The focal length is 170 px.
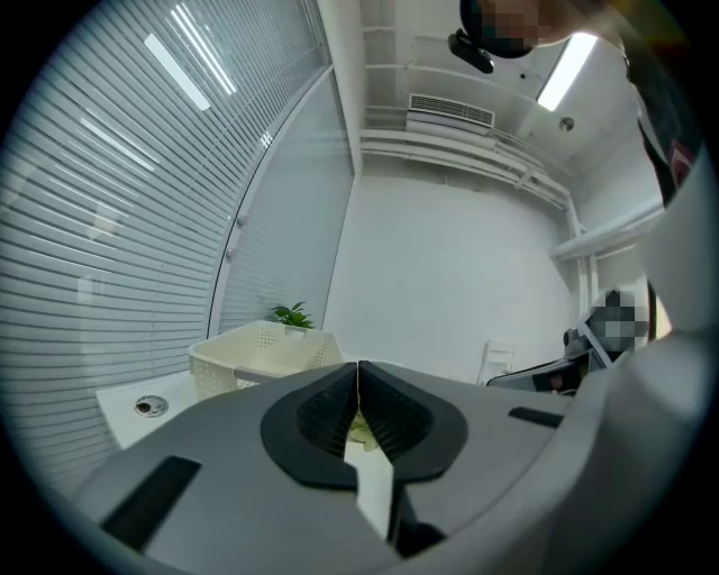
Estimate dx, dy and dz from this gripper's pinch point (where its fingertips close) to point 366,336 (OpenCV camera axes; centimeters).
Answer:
(6.6, 45.6, 148.8)

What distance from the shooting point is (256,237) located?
1.776 feet

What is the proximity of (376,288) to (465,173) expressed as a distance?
197.7 cm

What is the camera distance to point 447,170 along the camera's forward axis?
1.839 metres

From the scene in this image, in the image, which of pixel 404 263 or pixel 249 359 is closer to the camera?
pixel 249 359

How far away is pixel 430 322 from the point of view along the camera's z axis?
5.181 feet

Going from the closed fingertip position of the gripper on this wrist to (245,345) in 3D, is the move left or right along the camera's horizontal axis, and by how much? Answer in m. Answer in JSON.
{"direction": "left", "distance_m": 0.302}

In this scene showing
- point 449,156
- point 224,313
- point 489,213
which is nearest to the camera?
point 224,313

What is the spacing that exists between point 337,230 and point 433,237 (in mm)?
1013

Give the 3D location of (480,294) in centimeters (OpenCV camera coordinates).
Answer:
(128.1, 11.6, 157.0)

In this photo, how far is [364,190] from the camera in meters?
1.851

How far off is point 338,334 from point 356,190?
5.043 ft

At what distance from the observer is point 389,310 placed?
161.9 centimetres

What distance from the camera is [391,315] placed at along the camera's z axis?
161.2cm

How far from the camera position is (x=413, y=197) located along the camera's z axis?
179.6cm

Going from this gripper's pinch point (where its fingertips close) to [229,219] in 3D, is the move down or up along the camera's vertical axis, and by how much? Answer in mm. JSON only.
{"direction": "up", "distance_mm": 242}

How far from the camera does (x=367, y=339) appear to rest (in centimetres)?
159.4

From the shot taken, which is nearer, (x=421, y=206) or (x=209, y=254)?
(x=209, y=254)

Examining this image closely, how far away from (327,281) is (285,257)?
25.85 inches

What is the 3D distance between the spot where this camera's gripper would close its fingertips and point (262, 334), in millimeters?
494

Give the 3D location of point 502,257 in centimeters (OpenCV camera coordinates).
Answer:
(165.6, -30.3, 160.1)

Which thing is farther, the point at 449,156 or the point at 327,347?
the point at 449,156

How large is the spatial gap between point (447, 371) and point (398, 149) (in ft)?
7.882

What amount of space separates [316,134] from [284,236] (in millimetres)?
622

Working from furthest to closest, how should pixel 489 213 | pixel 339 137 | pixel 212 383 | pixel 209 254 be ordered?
pixel 489 213 → pixel 339 137 → pixel 209 254 → pixel 212 383

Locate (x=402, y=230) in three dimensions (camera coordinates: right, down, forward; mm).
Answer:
(465, -569, 1734)

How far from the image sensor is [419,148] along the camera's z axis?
1477 millimetres
